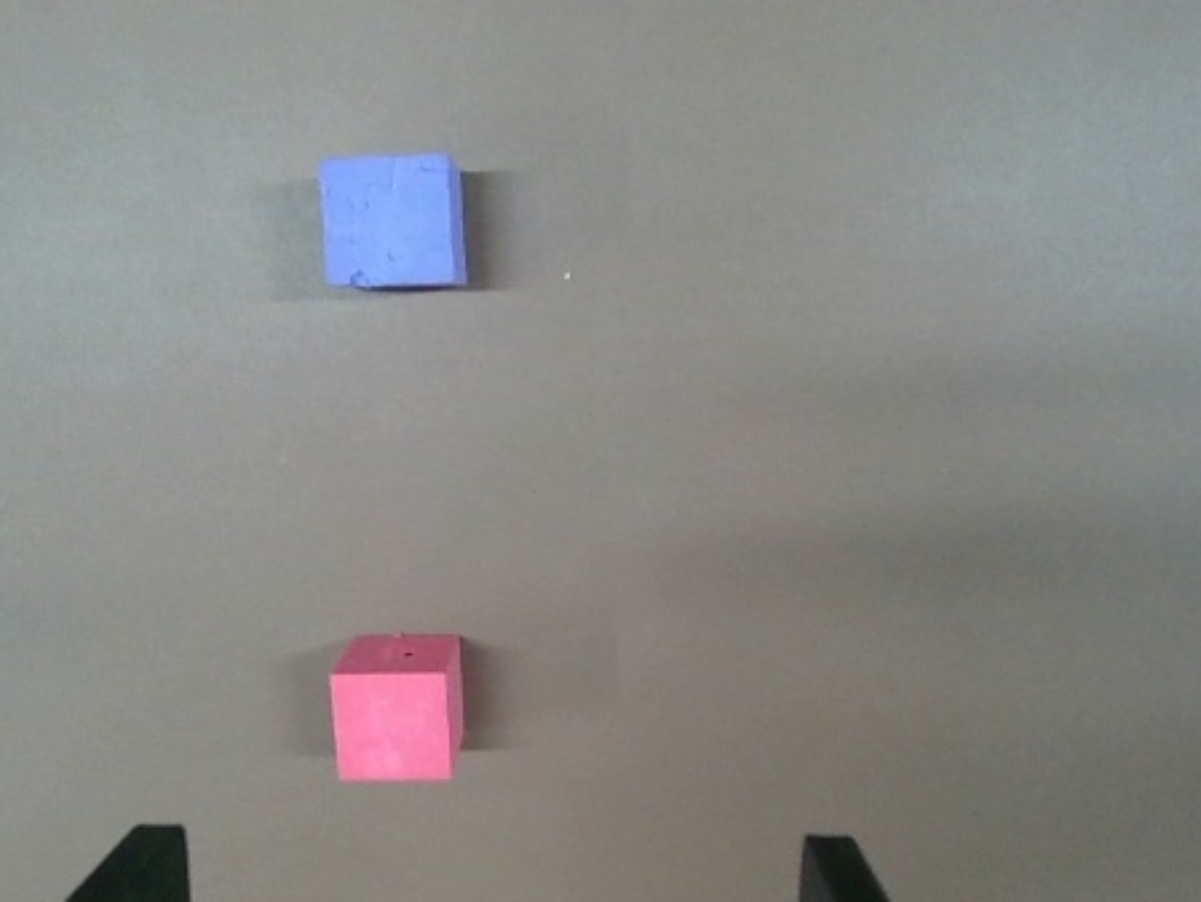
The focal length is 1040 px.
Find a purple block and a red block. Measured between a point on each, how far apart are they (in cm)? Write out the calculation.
Purple block: at (389, 207), depth ~ 48.4 cm
Red block: at (397, 683), depth ~ 52.8 cm
Offset across the image ~ 23.0 cm
Depth offset = 52.8 - 48.4 = 4.4 cm
Distance = sqrt(offset across the image**2 + depth offset**2) = sqrt(23.0**2 + 4.4**2) = 23.4 cm
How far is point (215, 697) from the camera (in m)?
0.59
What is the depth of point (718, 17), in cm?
51.9
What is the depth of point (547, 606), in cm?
58.0
